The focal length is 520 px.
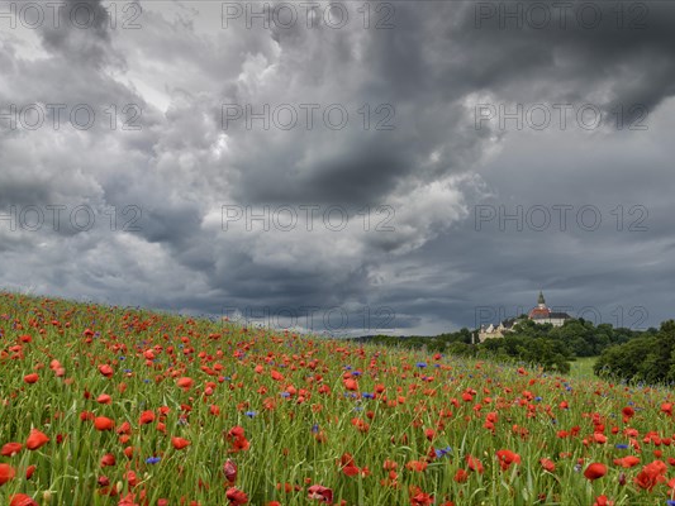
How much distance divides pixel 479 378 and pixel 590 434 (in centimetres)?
317

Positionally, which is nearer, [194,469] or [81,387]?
[194,469]

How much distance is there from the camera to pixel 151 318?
13.5m

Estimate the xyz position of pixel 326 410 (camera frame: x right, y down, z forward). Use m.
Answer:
(-0.11, 1.60, 5.22)

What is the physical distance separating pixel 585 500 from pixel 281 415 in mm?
2464

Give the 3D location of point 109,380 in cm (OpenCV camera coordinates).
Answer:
(-245, 137, 557)

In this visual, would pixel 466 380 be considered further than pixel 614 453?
Yes

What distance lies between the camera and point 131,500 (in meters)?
2.42

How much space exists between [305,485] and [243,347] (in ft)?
17.7

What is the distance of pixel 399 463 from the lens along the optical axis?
159 inches

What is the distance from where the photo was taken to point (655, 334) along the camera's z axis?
53.2m

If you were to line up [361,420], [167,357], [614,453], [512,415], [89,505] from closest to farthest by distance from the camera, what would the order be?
[89,505] < [361,420] < [614,453] < [512,415] < [167,357]

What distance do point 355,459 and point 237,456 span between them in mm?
856

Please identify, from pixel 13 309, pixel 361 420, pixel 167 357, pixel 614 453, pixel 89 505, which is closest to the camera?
pixel 89 505

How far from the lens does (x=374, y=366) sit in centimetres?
740

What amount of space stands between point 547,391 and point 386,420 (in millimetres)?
4572

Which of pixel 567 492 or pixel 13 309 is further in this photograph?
pixel 13 309

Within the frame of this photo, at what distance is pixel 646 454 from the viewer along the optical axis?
5.08 meters

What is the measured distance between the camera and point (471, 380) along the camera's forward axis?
27.1 ft

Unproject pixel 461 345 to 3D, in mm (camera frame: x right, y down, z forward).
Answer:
(8101, 6089, 33464)

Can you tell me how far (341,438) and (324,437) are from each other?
129 millimetres

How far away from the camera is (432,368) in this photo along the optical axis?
9.40 metres

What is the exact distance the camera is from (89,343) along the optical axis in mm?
7704
